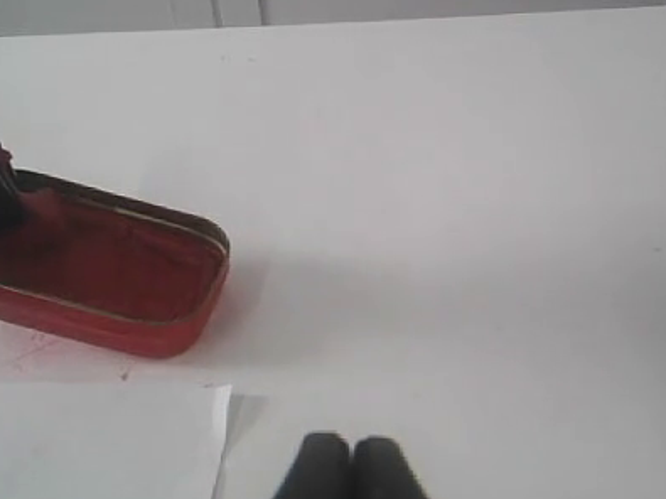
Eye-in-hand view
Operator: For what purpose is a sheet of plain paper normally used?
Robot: It is normally used for writing, drawing or printing.
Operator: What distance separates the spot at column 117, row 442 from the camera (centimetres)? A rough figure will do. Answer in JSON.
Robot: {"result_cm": 35}
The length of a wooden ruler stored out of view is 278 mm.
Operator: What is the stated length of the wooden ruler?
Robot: 278 mm
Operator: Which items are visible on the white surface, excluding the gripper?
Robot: A red tin, a dark object in it, and white paper
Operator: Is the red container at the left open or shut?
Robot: Open
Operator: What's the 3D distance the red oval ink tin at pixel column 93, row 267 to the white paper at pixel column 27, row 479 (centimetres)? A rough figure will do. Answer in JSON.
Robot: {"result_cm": 11}
